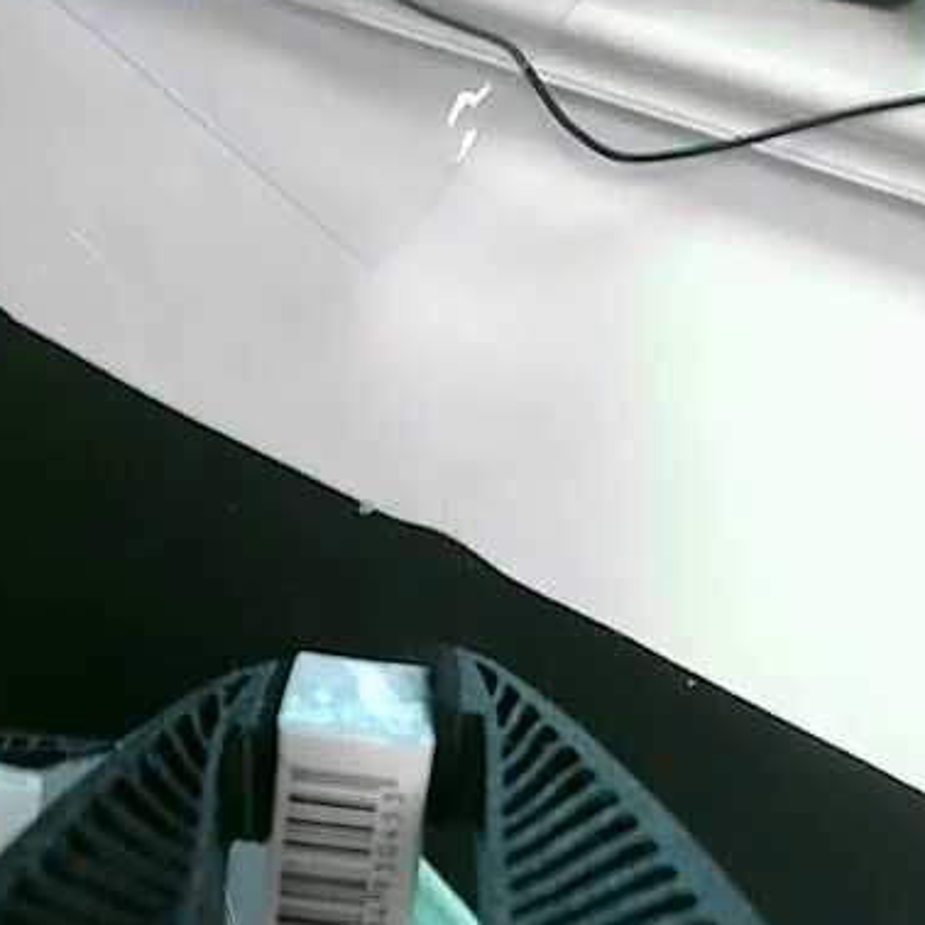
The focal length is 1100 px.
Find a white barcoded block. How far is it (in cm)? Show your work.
Location: (331, 872)
Endpoints: (268, 878), (414, 892)
Size in the image = √((414 − 268)² + (892 − 878)²) = 147 px
Physical size ≈ 1.6 cm
Depth = focal length × physical size / size in the image = 1100 × 1.6 / 147 = 12.0 cm
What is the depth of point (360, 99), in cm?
40.3
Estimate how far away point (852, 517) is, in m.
0.388
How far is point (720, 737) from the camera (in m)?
0.476
